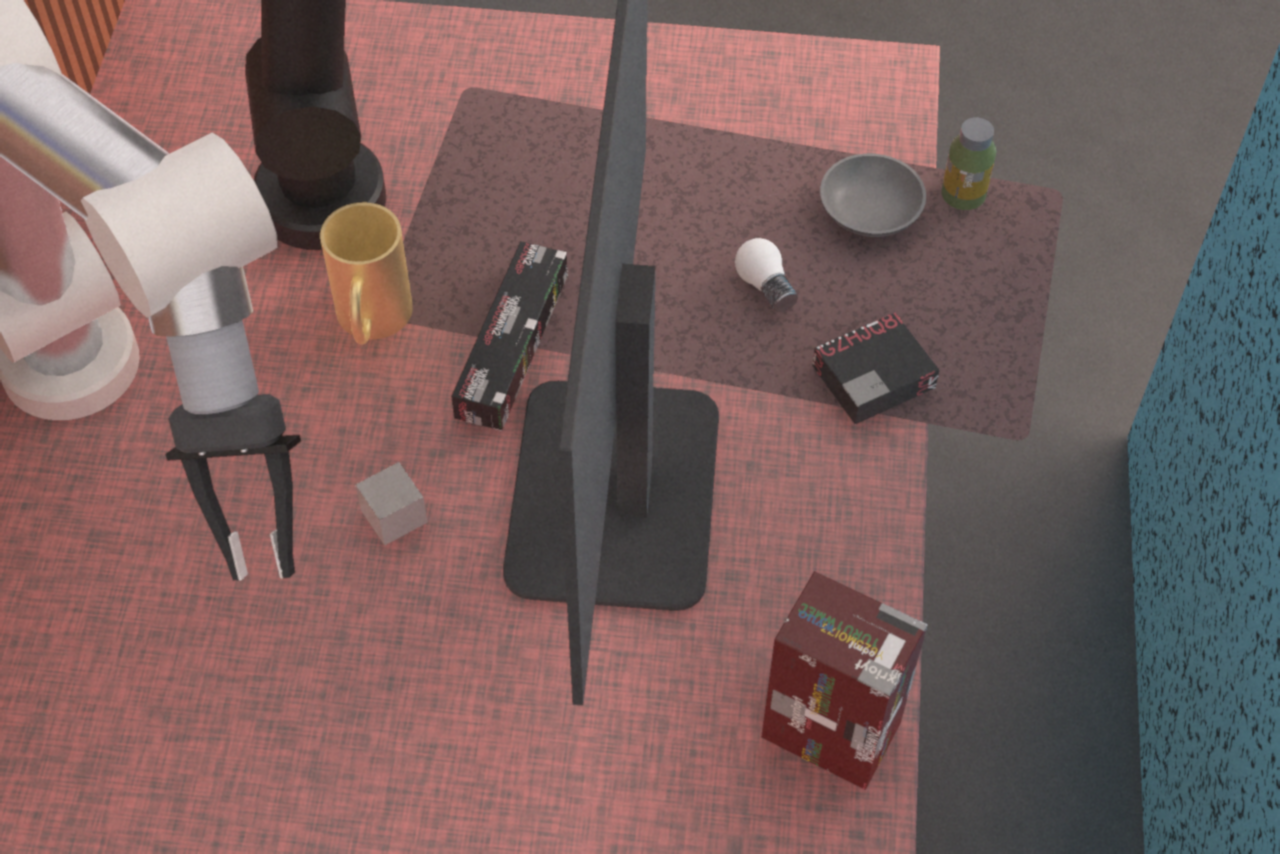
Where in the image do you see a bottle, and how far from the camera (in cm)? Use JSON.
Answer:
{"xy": [969, 165], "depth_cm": 176.7}

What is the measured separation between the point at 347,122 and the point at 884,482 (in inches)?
22.17

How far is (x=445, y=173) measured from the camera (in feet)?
6.041

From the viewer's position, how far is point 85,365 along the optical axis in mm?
1666

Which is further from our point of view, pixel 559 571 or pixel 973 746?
pixel 973 746

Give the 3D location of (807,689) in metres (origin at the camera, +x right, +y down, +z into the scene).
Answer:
(0.123, 0.193, 1.404)

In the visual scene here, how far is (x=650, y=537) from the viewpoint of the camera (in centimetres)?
160.1

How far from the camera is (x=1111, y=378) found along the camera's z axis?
253.7 centimetres

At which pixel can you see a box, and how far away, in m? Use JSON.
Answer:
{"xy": [840, 679], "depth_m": 1.366}

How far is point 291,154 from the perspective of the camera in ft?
5.529

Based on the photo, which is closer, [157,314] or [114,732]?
[157,314]

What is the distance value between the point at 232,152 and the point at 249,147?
575 millimetres

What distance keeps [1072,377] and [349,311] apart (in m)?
1.215

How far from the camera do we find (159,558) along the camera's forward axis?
1.599 metres

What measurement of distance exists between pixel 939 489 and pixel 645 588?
94.5 centimetres

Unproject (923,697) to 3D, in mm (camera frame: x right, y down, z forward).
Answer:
(338, 322, 2272)

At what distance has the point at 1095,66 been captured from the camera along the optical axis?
2.861 m

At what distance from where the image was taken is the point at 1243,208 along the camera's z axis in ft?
6.521

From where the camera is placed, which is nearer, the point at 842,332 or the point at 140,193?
the point at 140,193
